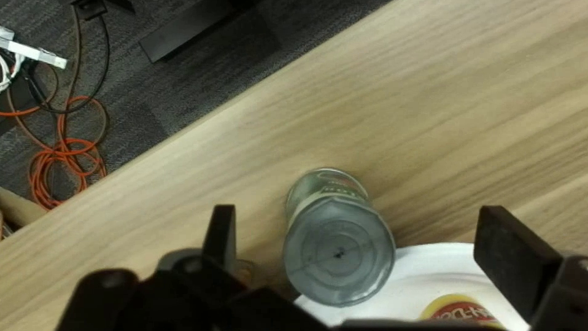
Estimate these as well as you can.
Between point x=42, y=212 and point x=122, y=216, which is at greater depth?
It's point x=42, y=212.
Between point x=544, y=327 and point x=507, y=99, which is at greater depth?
It's point x=507, y=99.
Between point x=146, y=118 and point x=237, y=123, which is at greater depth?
It's point x=146, y=118.
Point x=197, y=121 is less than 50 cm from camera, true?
yep
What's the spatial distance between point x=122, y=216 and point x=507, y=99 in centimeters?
I get 21.0 cm.
